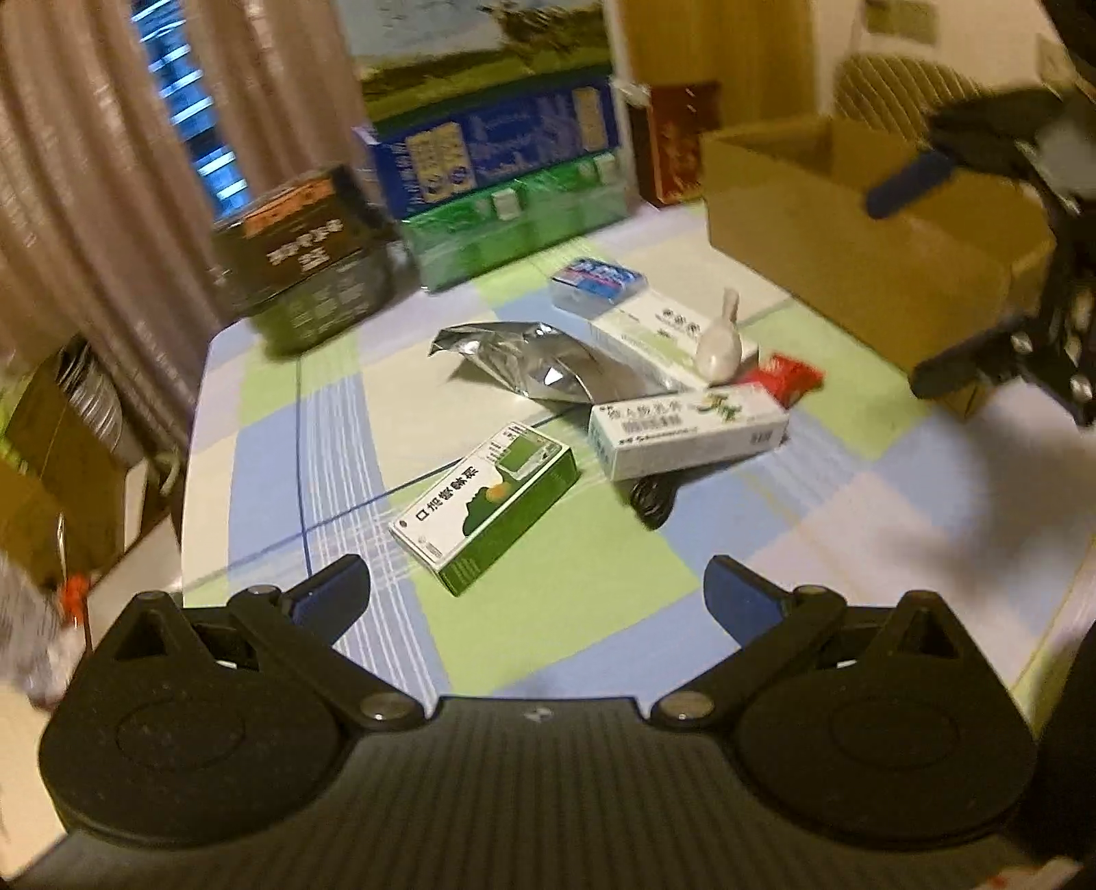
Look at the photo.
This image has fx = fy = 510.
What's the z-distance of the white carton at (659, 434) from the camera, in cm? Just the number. 28.6
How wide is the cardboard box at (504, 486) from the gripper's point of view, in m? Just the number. 0.061
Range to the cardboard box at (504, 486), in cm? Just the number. 30.9
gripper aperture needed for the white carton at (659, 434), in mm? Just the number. 47
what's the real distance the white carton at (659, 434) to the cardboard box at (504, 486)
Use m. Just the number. 0.098
